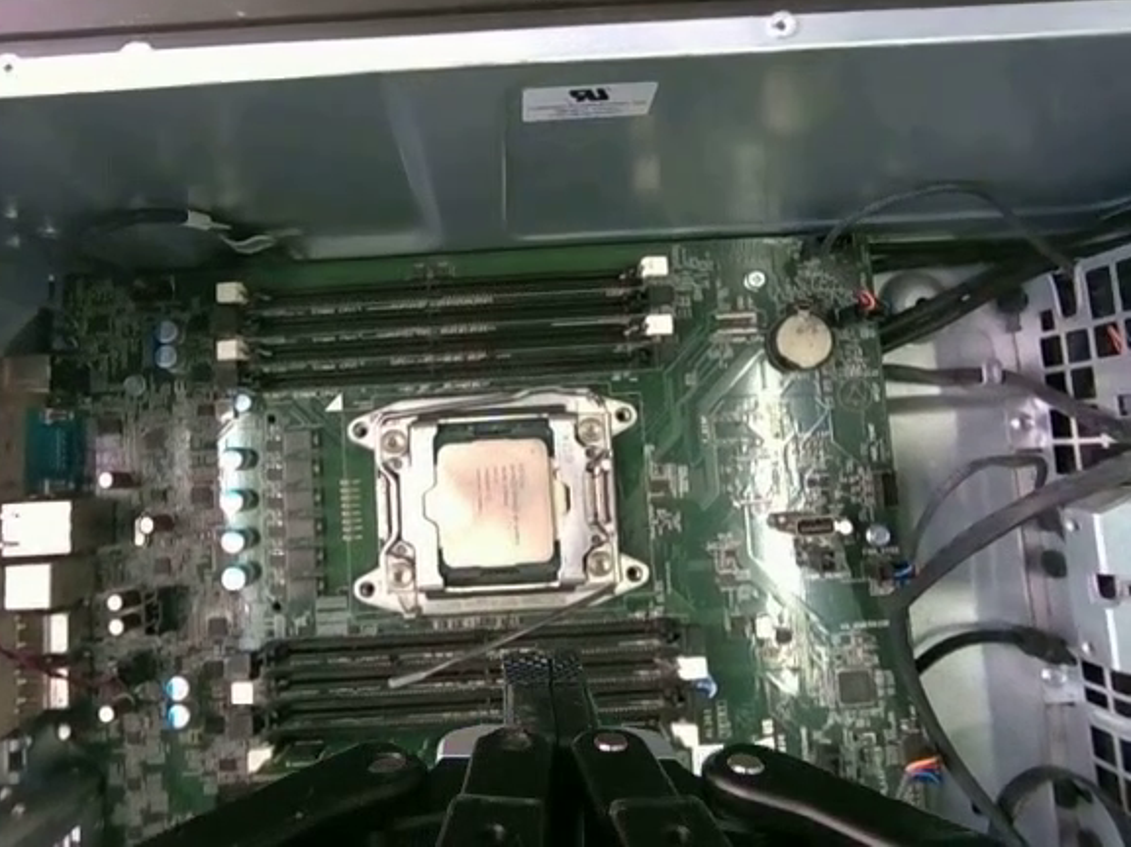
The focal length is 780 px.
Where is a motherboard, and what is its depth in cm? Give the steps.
Location: (371, 469)
Endpoints: (92, 557), (894, 504)
Apparent span = sqrt((894 - 92)^2 + (557 - 504)^2) = 804 px
Physical span ≈ 28.4 cm
Depth = focal length * physical span / apparent span = 780 * 28.4 / 804 = 27.6 cm
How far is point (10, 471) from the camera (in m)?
0.257
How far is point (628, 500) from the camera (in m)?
0.276
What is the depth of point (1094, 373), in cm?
26.2
